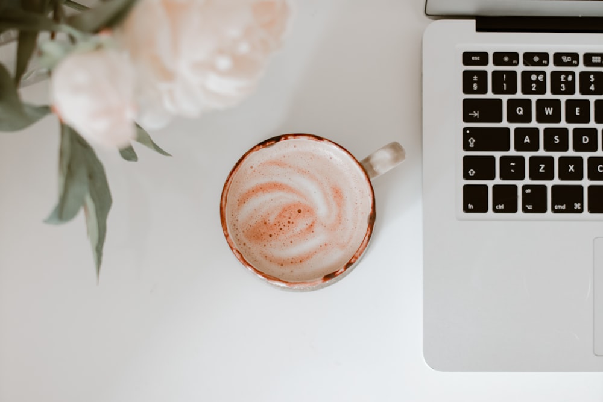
What's the white ceramic mug's width, in millimeters? Reply in plain English.
The breadth of the white ceramic mug is about 100 mm.
How wide does the hand have to open to take the mug rim, in millimeters? Reply in plain English.
The width across the mug rim works out to 96 mm.
Measure longest side of the black keyboard key at pixel column 486, row 138. I need it in millimeters. Reply in plain English.
From one end to the other, the black keyboard key at pixel column 486, row 138 is roughly 30 mm.
